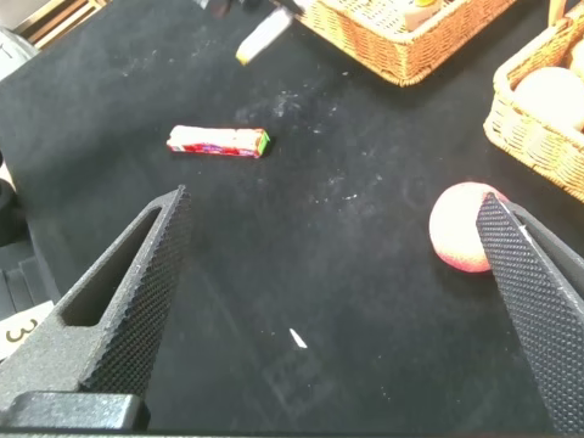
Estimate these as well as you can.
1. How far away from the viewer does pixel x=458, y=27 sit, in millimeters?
~427mm.
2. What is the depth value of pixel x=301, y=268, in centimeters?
~39.0cm.
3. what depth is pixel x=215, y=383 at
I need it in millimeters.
~363mm.
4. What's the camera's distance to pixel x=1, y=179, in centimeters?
~55.4cm.
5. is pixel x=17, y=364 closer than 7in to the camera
Yep.
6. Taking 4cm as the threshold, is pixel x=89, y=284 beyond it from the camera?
Yep.
